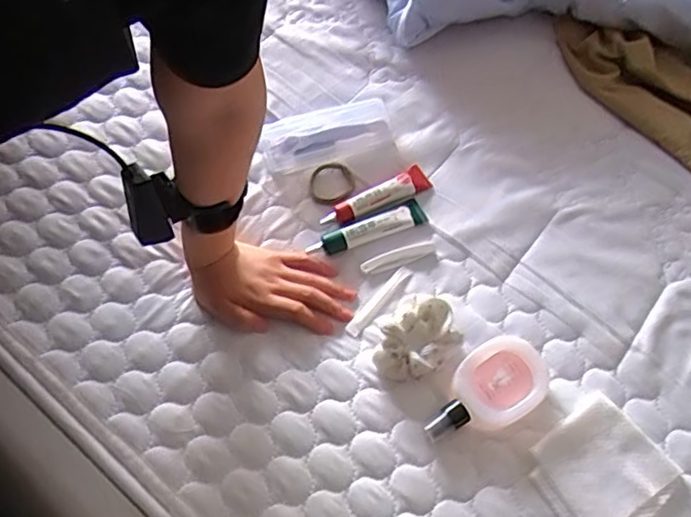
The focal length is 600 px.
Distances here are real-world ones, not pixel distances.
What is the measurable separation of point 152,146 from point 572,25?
53.2cm

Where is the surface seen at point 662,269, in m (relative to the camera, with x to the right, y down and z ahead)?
(0.334, 0.011, 0.632)

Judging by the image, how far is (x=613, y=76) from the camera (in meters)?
0.728

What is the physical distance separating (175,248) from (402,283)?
0.232m

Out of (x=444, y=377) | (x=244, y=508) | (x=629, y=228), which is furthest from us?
(x=629, y=228)

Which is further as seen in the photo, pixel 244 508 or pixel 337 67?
pixel 337 67

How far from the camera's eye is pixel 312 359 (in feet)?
1.846

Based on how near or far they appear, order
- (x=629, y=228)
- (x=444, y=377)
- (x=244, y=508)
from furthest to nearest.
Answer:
(x=629, y=228), (x=444, y=377), (x=244, y=508)

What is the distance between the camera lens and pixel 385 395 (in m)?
0.549

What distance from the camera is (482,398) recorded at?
1.749ft

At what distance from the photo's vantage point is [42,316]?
0.556 meters

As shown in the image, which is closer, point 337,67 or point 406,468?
point 406,468

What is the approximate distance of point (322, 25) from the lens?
74.4cm

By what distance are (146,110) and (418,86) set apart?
0.315m

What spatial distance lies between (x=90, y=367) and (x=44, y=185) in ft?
0.667

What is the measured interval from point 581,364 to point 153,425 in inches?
15.78

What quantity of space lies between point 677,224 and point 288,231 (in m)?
0.425

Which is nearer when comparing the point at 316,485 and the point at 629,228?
the point at 316,485

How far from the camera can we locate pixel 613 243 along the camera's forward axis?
0.638 metres

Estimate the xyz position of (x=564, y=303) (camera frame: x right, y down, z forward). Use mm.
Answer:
(218, 44, 598)

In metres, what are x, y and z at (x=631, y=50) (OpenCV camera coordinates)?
(0.346, -0.252, 0.726)

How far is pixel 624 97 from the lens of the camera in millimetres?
722

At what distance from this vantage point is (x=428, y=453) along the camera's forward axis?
52.5 centimetres
